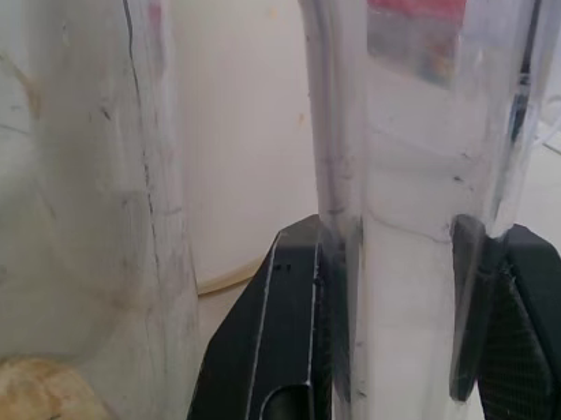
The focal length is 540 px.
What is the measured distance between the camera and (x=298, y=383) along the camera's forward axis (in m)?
0.061

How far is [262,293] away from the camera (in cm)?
7.1

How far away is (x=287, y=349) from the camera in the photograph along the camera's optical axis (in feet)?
0.209

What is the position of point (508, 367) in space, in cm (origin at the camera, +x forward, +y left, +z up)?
(6.8, -2.9, -2.0)

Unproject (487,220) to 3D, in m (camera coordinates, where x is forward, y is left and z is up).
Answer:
(0.070, -0.028, -0.001)

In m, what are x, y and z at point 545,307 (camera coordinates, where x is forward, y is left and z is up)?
(0.065, -0.033, -0.012)

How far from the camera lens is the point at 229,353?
64 millimetres

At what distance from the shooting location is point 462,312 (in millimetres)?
74

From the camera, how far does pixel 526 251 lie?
74 mm

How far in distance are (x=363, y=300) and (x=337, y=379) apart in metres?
0.016

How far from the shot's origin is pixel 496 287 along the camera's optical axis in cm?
7.3

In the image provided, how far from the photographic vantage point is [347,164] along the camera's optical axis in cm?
6.8

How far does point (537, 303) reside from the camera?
65mm
